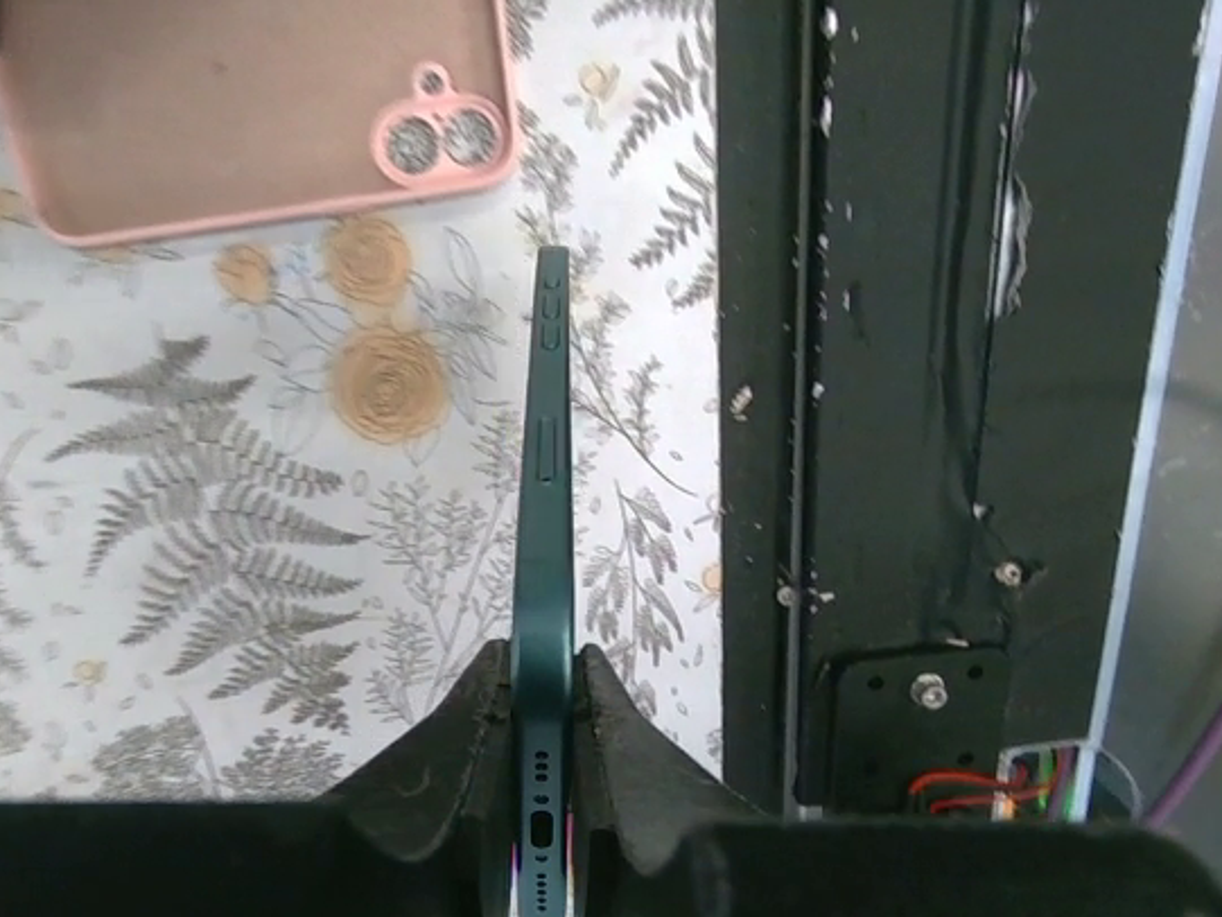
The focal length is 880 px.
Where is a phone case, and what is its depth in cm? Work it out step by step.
Location: (161, 118)
Edge pixels: (5, 123), (516, 123)
Size in pixels = 516 - 5 = 511 px
Actual size ~ 15.5 cm
Distance from the camera = focal length * actual size / size in pixels = 880 * 15.5 / 511 = 26.7 cm
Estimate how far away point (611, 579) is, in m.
0.330
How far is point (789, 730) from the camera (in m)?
0.364
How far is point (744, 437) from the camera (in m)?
0.317
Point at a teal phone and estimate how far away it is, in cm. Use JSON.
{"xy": [543, 608], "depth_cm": 10.8}
